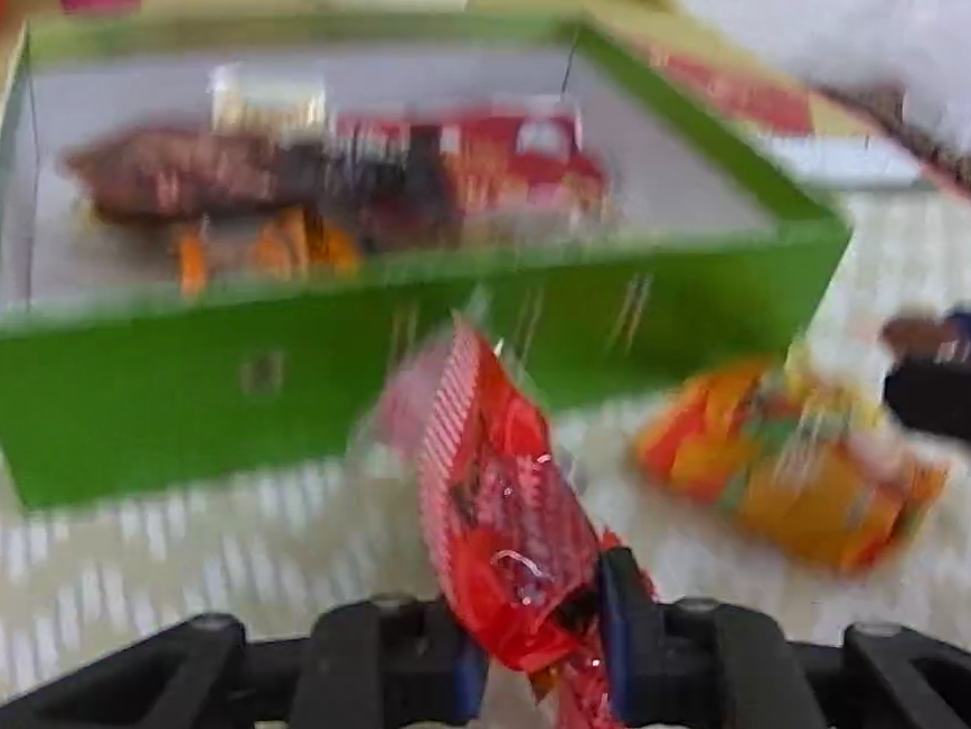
Edge to edge, the orange packet spans 88 millimeters.
From the lens, the orange packet is about 249 millimeters away.
